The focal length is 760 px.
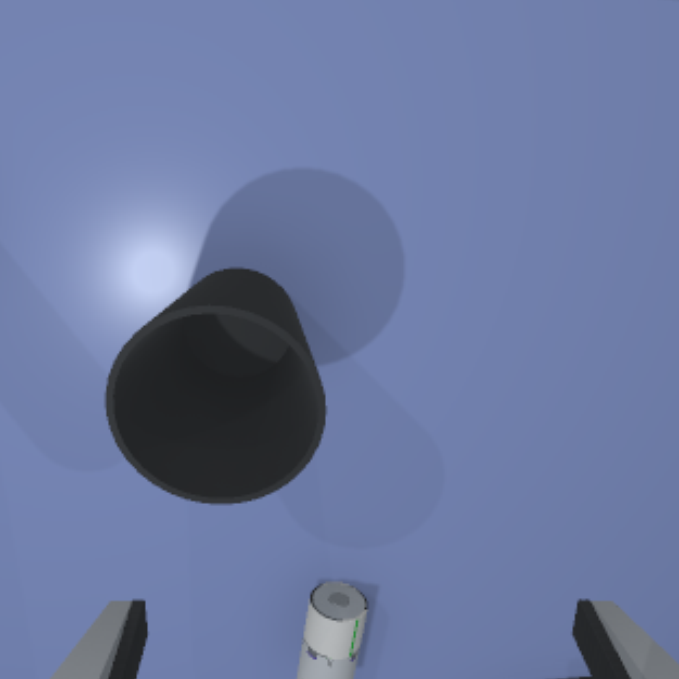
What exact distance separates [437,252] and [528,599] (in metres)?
0.218

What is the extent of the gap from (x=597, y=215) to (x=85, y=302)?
0.816 feet

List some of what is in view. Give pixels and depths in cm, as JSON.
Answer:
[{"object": "cup", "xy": [220, 393], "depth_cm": 36.5}, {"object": "battery", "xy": [330, 643], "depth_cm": 40.7}]

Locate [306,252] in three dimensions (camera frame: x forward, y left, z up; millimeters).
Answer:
(365, 16, 41)

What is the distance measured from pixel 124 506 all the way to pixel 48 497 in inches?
1.64

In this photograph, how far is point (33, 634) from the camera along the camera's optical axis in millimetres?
440

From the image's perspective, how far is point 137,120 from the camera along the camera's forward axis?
34.1 centimetres

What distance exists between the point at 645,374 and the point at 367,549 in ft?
0.578

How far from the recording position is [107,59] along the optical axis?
1.090ft

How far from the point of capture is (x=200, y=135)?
344mm

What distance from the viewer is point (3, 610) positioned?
43.3 cm

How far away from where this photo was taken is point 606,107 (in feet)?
1.138

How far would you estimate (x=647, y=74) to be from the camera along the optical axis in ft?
1.124

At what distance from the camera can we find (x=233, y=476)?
0.311 meters

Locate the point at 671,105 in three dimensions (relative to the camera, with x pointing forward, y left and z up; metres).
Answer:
(0.348, -0.146, 0.103)
